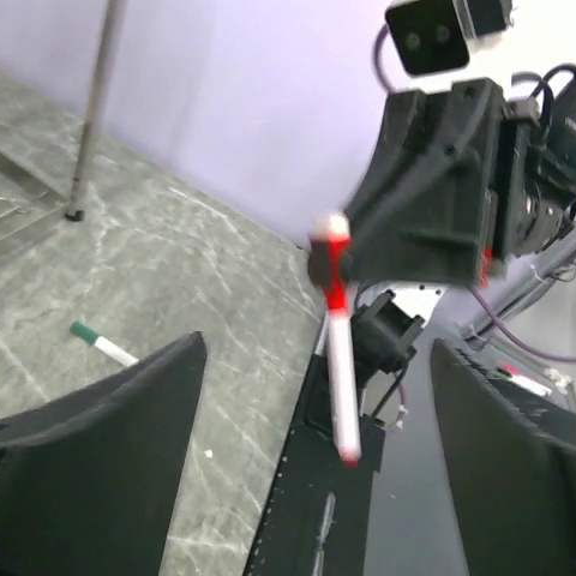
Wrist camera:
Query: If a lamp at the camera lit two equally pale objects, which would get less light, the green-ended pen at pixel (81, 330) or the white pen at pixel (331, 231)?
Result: the green-ended pen
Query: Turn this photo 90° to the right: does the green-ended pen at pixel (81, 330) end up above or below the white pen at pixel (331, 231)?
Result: above
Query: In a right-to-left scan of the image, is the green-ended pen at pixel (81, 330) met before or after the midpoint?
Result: after
